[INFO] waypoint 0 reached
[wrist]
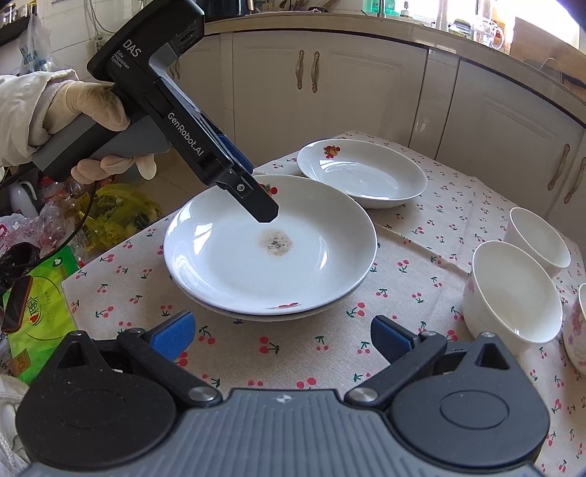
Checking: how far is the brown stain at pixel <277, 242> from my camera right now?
26.1 cm
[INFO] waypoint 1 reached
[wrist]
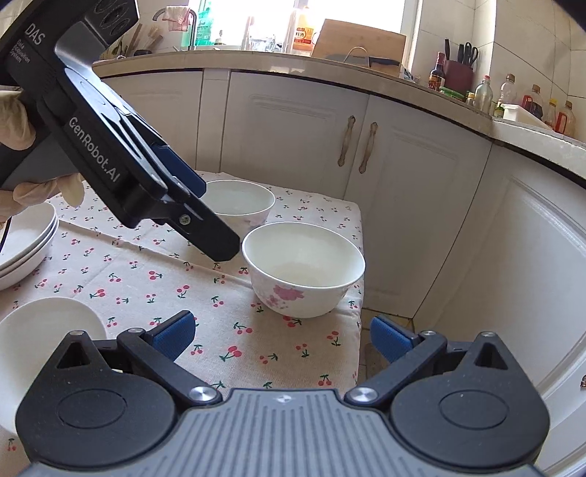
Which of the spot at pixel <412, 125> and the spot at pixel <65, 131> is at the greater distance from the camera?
The spot at pixel <412, 125>
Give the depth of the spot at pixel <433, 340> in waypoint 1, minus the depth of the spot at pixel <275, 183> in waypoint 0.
-21.2 cm
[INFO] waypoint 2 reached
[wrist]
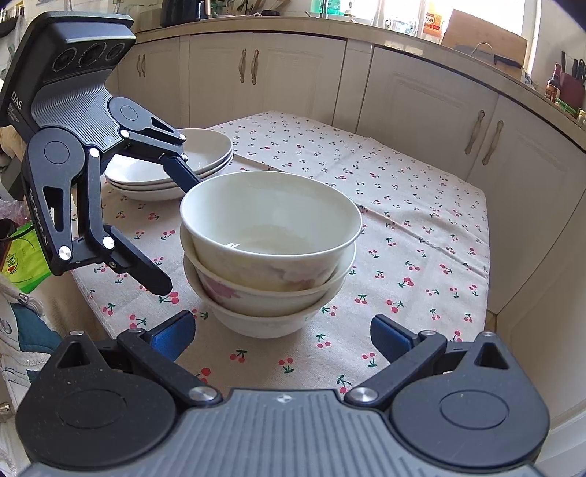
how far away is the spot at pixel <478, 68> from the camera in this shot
42.6 cm
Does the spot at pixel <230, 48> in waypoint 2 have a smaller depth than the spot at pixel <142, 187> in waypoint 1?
No
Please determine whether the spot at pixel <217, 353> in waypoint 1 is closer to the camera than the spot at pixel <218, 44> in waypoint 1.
Yes
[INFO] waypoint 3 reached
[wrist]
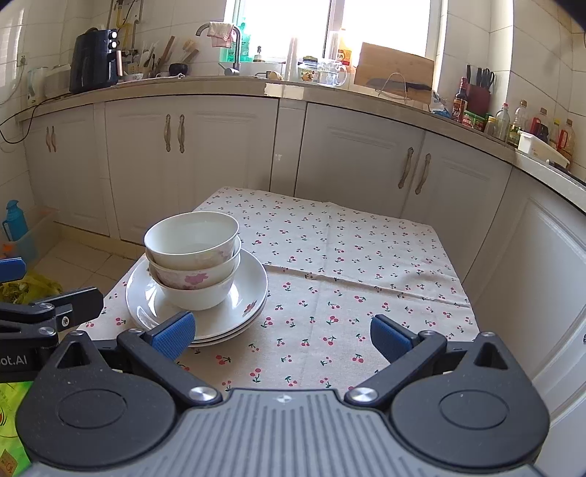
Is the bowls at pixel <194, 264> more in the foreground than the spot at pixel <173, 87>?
Yes
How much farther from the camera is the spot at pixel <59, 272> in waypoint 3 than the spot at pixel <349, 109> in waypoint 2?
31.9 cm
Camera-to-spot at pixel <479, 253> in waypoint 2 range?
29.9 cm
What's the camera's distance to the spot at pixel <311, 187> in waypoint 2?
18.4 cm
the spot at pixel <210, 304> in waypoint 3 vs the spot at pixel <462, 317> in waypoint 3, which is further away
The spot at pixel <462, 317> in waypoint 3
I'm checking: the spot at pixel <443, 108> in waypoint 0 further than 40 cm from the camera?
Yes
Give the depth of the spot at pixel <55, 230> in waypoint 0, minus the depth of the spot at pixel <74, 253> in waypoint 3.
-36.9 cm
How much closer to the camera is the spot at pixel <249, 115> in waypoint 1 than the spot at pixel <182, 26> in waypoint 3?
31.1 cm
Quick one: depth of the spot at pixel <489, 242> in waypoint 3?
81.1 cm
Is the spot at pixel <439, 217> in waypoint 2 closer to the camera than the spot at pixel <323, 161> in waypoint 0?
Yes
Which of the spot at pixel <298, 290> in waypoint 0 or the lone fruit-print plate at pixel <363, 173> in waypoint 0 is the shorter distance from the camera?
The spot at pixel <298, 290> in waypoint 0
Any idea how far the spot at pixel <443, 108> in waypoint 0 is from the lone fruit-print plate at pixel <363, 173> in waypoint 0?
42.8 cm
